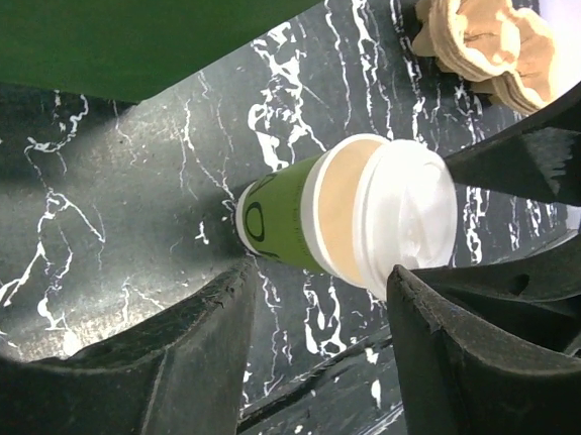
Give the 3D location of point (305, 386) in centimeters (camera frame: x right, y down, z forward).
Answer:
(1.3, 13.8, 35.4)

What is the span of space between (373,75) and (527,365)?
384mm

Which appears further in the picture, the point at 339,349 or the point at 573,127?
the point at 339,349

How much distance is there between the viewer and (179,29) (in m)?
0.169

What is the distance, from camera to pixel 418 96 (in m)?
0.448

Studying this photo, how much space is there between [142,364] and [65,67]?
0.639 feet

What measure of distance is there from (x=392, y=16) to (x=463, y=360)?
0.431m

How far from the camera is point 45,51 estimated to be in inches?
7.75

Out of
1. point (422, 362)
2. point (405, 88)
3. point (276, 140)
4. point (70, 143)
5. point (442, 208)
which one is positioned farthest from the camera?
point (405, 88)

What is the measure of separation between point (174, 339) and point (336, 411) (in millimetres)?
330

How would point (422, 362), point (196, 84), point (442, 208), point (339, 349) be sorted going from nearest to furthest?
point (422, 362) < point (442, 208) < point (196, 84) < point (339, 349)

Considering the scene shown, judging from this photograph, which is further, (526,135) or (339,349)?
(339,349)

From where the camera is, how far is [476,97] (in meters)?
0.512

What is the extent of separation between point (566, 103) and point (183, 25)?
0.545 feet

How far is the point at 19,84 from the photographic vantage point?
24.9 cm

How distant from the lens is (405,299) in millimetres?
111

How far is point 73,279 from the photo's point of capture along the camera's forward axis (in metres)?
0.261

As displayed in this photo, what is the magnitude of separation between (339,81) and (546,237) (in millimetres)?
432

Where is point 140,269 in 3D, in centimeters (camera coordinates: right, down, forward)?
(-9.3, 3.3, 28.2)

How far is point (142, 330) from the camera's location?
9.1 cm

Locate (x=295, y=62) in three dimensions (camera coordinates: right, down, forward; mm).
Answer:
(5, -127, 358)

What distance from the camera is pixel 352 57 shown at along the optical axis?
39.5 cm

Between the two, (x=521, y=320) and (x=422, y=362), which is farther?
(x=521, y=320)
